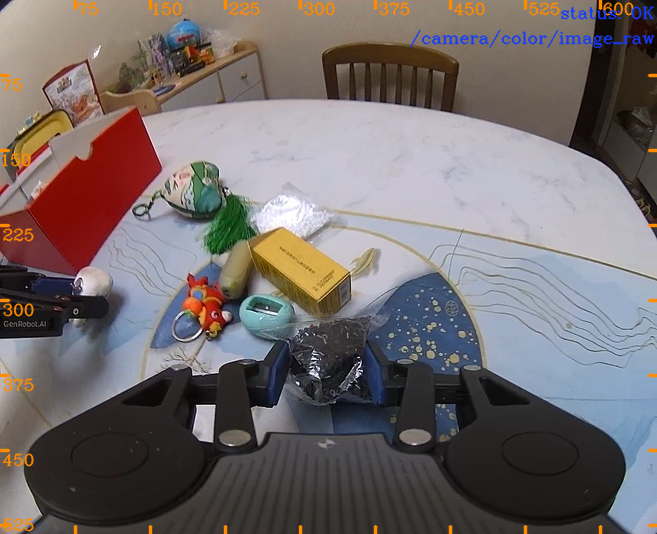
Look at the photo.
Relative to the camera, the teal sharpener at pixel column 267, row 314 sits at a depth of 19.8 centimeters.
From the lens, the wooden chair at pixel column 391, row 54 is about 78.2 centimeters away.
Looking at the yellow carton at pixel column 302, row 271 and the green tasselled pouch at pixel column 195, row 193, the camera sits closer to the yellow carton.
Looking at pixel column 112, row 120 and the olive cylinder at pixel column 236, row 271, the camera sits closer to the olive cylinder at pixel column 236, row 271.
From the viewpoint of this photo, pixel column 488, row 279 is 22.2 centimeters away.
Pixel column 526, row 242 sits 24.3 centimeters from the camera.
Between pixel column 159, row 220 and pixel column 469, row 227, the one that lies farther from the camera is pixel column 159, row 220.
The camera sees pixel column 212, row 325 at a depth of 20.5 centimeters.
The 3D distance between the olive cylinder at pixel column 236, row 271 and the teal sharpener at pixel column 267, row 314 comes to 4.3 centimeters.
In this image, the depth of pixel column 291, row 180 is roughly 32.6 centimeters.
